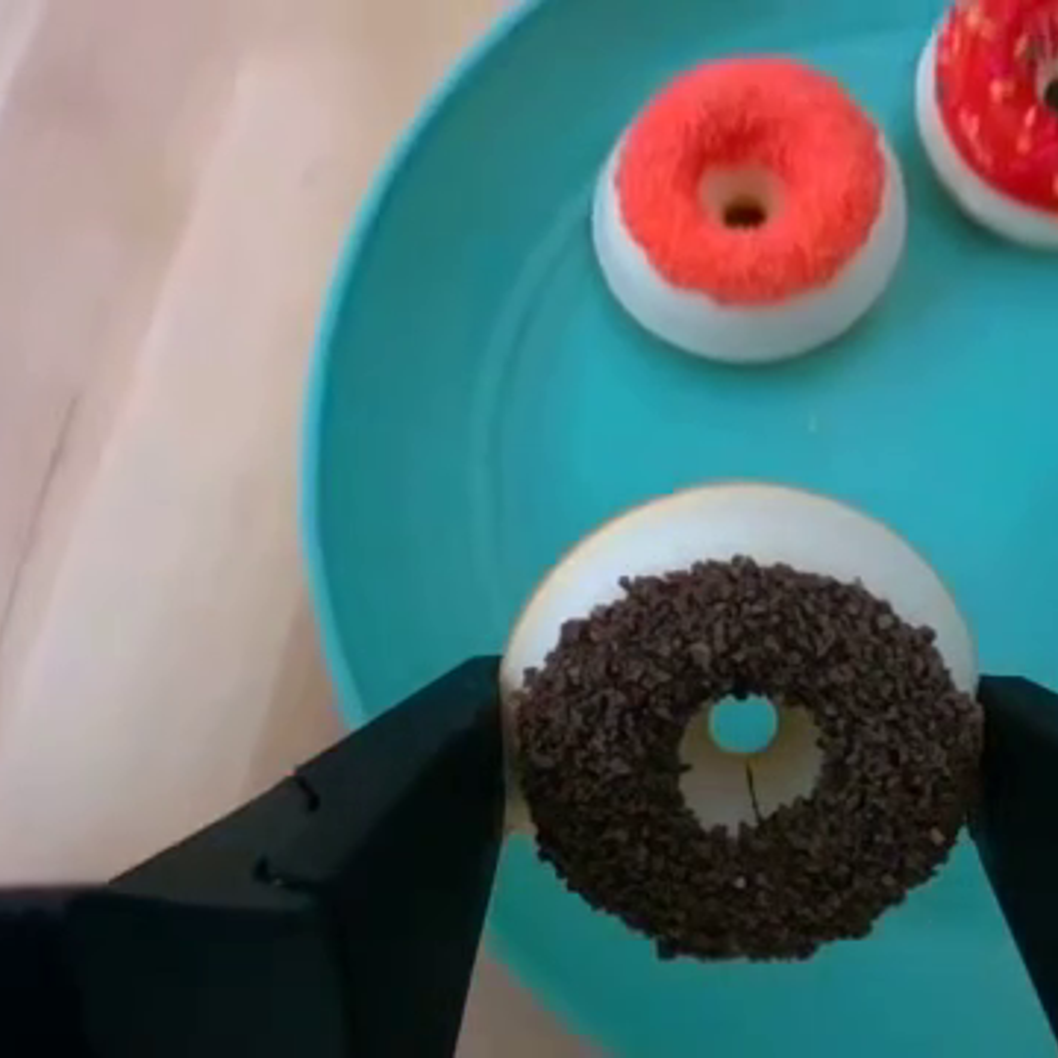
Q: If the photo is revealed on screen with a downward wipe, which of the dark brown donut at pixel (730, 630) or the pink-iced toy donut at pixel (750, 186) shows up first?
A: the pink-iced toy donut
Q: Which of the dark brown donut at pixel (730, 630) or the pink-iced toy donut at pixel (750, 186) could a straight wire from the camera reach using the shorter length?
A: the dark brown donut
